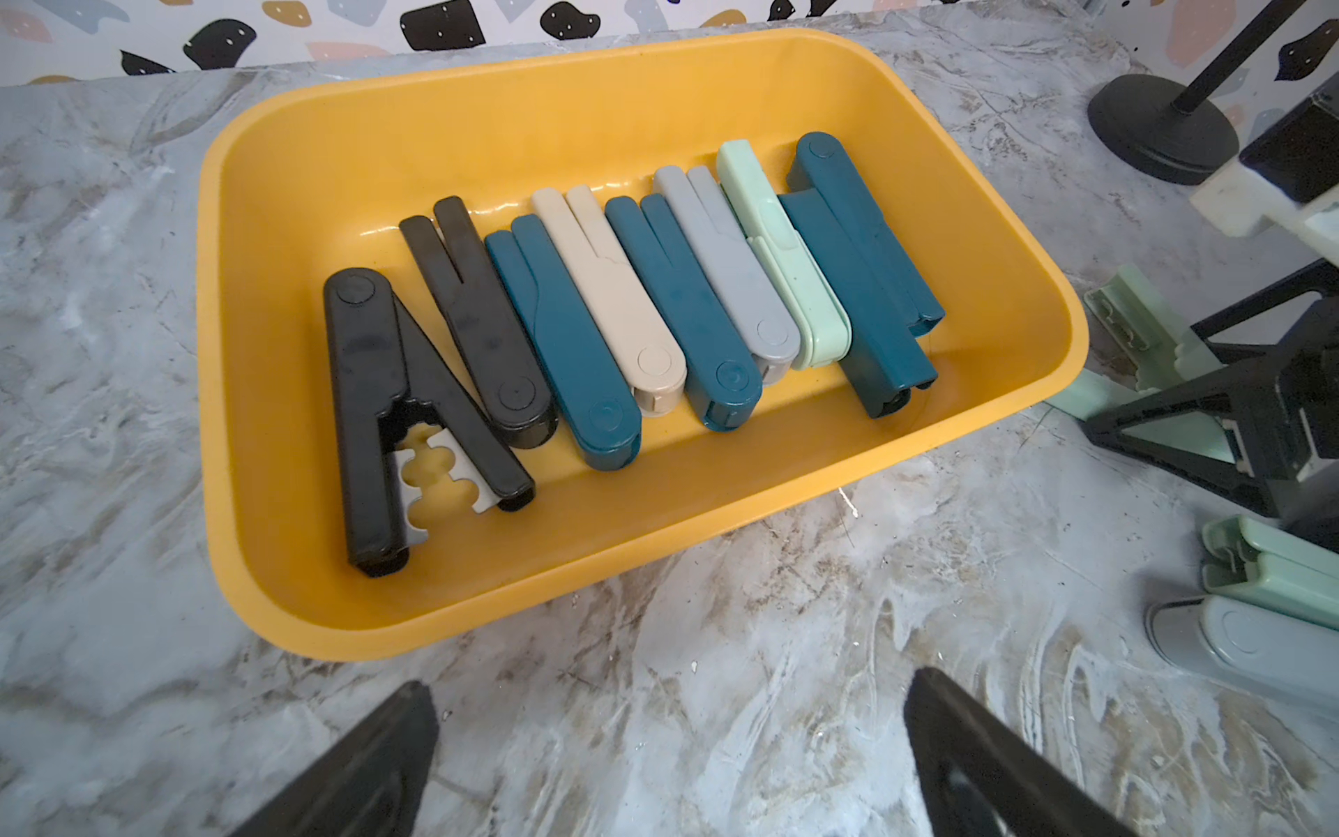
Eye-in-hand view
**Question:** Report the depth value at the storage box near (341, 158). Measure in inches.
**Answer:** Approx. 9.1 in.

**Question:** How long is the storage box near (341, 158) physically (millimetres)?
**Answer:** Approx. 345 mm.

